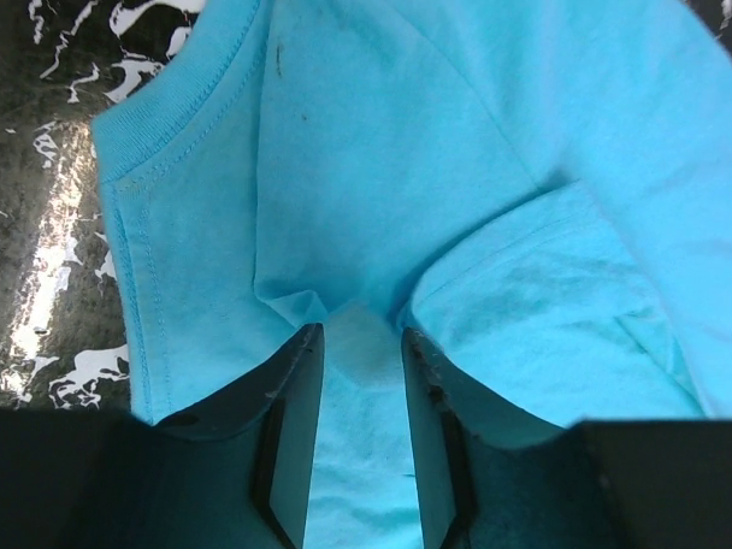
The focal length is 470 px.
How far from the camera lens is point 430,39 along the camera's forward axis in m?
0.17

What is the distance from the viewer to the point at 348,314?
178 millimetres

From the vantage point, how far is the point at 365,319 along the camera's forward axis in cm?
18.0

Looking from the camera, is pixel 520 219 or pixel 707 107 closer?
pixel 520 219

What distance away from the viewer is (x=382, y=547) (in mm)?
228

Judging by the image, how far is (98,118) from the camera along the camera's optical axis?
139 millimetres

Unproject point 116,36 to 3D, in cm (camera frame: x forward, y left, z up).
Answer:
(14.1, 7.5, 7.1)

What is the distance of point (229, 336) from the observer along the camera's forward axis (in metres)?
0.17

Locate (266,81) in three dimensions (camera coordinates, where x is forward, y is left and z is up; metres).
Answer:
(0.154, 0.032, 0.063)

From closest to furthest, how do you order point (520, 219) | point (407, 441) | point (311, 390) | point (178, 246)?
point (311, 390) < point (178, 246) < point (520, 219) < point (407, 441)

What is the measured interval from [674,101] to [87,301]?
259 millimetres

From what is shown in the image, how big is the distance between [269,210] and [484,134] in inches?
3.45

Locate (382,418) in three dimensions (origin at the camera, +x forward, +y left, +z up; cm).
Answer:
(20.9, -0.7, -6.4)

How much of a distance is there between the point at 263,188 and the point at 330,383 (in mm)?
84

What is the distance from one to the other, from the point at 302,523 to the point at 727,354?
281 mm

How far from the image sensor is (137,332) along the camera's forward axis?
161 millimetres

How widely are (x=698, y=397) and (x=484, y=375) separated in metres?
0.15

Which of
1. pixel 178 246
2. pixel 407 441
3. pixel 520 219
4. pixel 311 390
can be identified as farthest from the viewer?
pixel 407 441

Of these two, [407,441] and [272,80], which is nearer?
[272,80]

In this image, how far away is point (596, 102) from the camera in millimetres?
200

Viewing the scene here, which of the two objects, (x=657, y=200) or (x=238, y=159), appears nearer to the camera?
(x=238, y=159)

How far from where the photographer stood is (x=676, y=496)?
0.099 ft

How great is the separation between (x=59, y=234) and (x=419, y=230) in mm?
124
